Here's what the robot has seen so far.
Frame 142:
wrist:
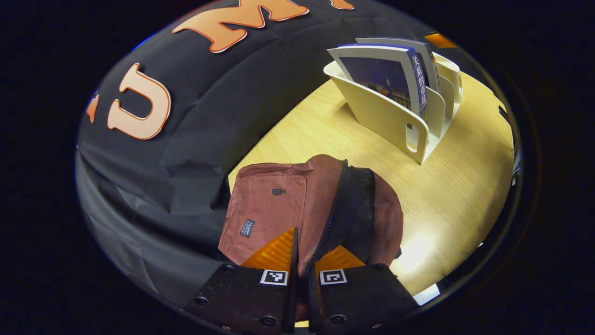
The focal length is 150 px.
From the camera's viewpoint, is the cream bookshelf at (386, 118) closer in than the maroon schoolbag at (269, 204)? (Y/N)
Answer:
Y.
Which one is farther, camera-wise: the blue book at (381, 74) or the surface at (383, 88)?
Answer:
The surface at (383, 88) is the farther one.
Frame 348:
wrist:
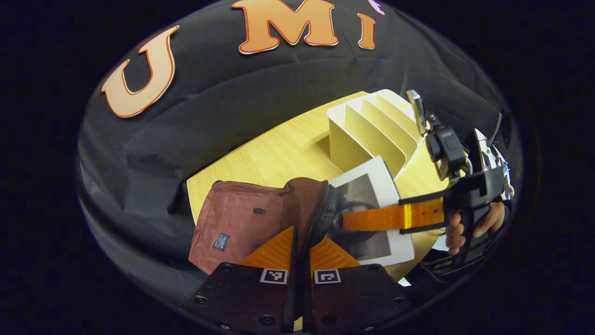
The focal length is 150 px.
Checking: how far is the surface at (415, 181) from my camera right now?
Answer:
Estimated at 0.393 m.
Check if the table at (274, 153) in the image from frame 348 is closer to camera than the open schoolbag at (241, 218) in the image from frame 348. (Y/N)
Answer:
N.
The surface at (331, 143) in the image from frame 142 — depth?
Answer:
The camera is 0.406 m from the surface at (331, 143) in the image from frame 142.
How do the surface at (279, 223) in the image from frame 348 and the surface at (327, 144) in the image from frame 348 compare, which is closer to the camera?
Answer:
The surface at (279, 223) in the image from frame 348 is the nearer one.
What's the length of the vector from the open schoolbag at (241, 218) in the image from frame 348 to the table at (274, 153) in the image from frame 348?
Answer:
Roughly 0.315 m in a straight line.
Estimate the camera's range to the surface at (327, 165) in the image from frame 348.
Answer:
About 0.487 m from the camera.
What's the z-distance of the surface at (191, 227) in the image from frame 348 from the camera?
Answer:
Maybe 0.439 m.
